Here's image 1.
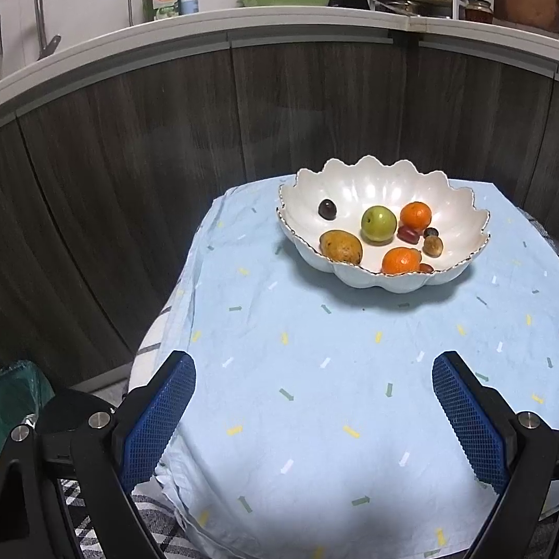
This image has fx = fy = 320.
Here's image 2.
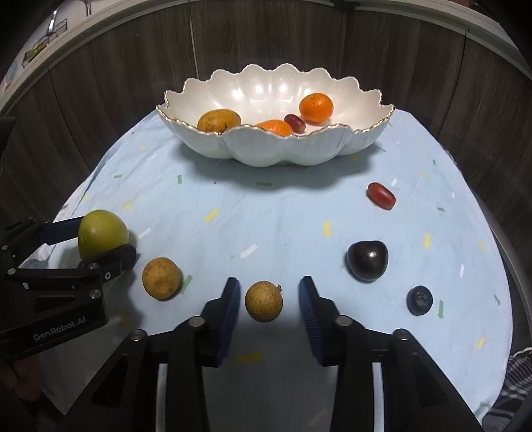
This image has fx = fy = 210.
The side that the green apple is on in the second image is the left.
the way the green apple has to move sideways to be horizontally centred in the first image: left.
